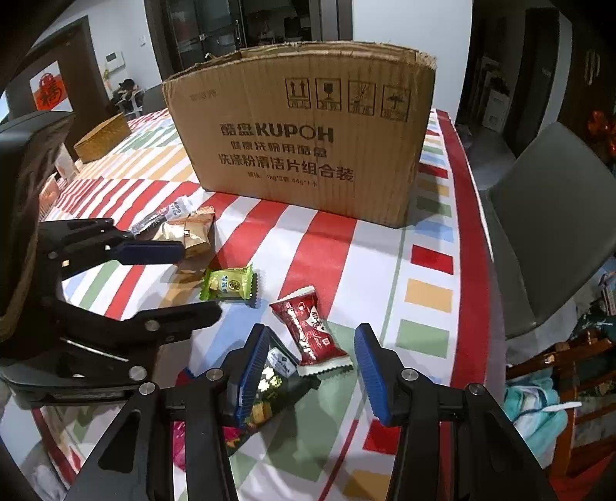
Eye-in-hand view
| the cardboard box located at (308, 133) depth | 155mm |
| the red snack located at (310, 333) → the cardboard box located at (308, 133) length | 139mm |
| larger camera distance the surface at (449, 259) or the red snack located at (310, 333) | the surface at (449, 259) |
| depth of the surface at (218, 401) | 68mm |
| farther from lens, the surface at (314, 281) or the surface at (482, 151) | the surface at (482, 151) |
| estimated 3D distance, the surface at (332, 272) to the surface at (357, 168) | 84mm |
